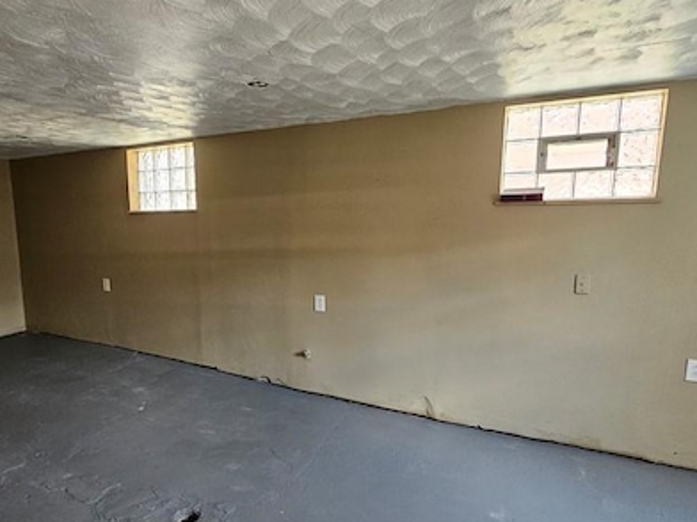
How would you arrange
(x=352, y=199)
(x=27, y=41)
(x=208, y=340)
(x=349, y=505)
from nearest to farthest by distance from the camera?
1. (x=27, y=41)
2. (x=349, y=505)
3. (x=352, y=199)
4. (x=208, y=340)

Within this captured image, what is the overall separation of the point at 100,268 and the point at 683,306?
190 inches

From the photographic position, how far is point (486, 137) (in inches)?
122

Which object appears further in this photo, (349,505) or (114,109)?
(114,109)

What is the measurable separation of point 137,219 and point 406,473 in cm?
343

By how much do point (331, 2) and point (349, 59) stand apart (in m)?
0.57

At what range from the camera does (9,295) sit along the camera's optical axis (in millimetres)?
5062

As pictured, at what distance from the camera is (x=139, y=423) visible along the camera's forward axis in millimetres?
2966

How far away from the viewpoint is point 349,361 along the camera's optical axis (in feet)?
11.6

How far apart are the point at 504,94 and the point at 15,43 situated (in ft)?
8.11

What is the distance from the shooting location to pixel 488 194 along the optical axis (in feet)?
10.2

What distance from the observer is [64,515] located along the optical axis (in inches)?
77.4

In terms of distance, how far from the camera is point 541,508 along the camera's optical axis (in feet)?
7.64

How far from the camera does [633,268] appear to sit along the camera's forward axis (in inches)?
111

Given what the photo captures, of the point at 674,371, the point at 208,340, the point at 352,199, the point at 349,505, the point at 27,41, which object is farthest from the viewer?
the point at 208,340

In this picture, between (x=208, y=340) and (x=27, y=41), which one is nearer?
(x=27, y=41)

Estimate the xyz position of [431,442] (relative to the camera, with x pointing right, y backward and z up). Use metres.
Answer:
(0.50, -2.95, -1.17)

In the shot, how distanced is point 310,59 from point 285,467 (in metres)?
2.11

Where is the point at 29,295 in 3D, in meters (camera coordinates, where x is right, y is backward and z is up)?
(-3.91, -5.17, -0.43)

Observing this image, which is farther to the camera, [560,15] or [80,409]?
[80,409]

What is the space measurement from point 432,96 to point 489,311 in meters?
1.36

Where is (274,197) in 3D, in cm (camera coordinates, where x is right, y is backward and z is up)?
(-62, -373, 49)

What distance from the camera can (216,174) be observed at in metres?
3.95
